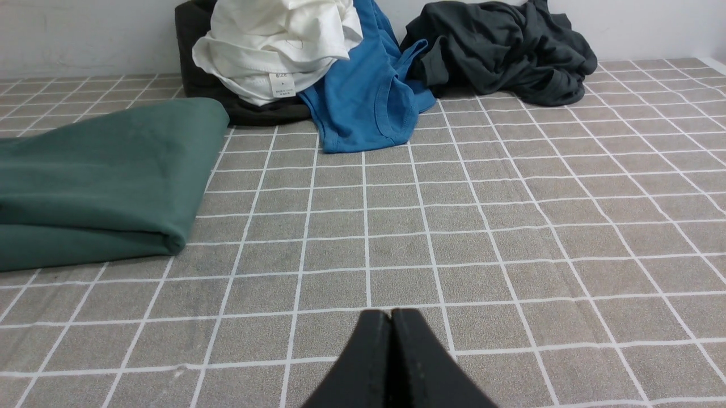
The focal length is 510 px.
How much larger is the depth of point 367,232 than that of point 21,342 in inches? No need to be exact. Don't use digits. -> Three inches
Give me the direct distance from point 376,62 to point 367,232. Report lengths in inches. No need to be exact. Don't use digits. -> Ten inches
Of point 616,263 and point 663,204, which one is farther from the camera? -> Point 663,204
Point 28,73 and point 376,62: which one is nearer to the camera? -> Point 376,62
